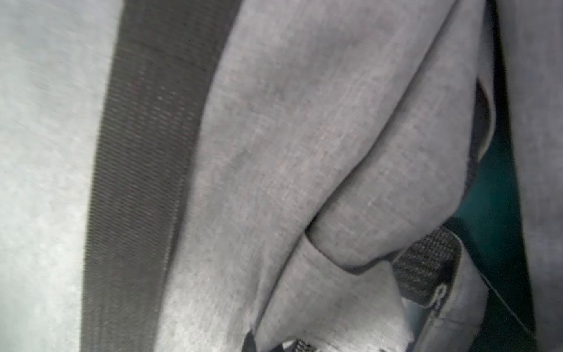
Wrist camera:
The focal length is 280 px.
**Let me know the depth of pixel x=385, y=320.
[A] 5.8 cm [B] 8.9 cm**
B

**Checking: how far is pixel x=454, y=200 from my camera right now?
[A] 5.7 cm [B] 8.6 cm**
B

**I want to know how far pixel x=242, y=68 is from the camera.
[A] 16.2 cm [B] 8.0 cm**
B

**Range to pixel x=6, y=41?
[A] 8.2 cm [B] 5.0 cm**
A

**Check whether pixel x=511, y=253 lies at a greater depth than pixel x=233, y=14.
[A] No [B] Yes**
B

